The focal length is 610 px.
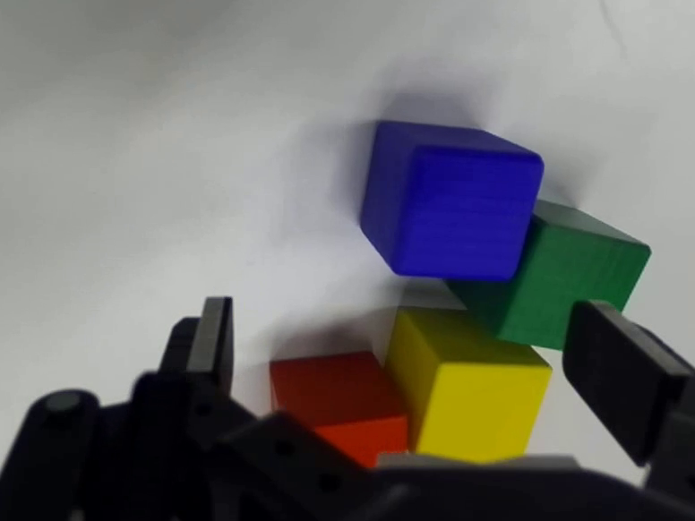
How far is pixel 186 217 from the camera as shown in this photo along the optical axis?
0.250 meters

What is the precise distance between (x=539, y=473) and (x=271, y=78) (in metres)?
0.187

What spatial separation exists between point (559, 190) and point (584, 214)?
17mm

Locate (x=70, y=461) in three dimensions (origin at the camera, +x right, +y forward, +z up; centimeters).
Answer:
(-4.1, 8.8, -3.0)

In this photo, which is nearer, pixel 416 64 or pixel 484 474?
pixel 484 474

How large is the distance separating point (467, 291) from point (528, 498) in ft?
0.637

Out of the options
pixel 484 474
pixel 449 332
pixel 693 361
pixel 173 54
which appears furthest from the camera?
pixel 693 361

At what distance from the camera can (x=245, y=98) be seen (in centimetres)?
23.8

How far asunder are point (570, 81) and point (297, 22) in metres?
0.120

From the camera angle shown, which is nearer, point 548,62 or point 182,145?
point 182,145

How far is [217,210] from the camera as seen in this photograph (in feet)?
0.827

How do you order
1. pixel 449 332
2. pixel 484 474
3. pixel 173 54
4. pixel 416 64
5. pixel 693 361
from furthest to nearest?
pixel 693 361 > pixel 449 332 > pixel 416 64 > pixel 173 54 > pixel 484 474

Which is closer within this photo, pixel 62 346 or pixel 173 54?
pixel 173 54

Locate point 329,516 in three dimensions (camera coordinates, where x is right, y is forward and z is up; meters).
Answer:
(-0.003, 0.079, -0.033)

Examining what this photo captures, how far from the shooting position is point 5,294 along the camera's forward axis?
0.797ft

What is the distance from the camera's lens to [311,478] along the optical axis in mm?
86

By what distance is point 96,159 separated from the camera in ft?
0.760

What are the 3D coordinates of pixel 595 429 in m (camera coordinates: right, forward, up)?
(0.133, 0.354, -0.092)

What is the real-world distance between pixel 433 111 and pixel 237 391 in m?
0.155

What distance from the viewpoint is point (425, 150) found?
212 mm

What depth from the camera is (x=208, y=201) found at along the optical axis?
250mm

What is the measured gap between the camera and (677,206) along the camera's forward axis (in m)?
0.309

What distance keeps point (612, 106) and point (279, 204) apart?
151 millimetres
